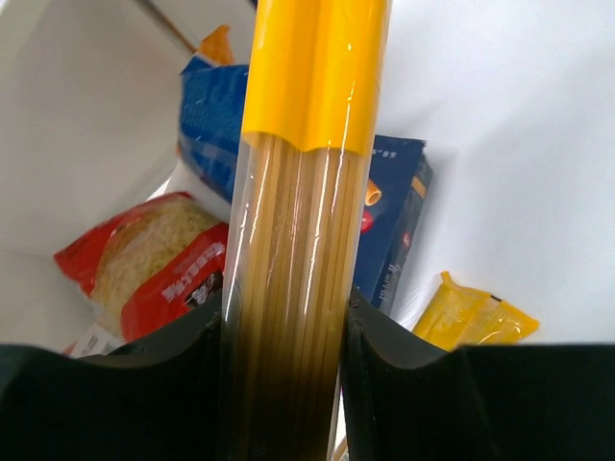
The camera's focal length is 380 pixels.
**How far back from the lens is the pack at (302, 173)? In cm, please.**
The camera is 10.3cm from the pack at (302, 173).

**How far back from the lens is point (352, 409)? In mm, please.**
About 79mm from the camera.

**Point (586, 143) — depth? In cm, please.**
Somewhere near 37.2cm.

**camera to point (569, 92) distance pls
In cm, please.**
About 39.6cm.

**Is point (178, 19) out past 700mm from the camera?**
no

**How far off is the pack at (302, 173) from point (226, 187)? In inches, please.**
Roughly 11.6in in a straight line.

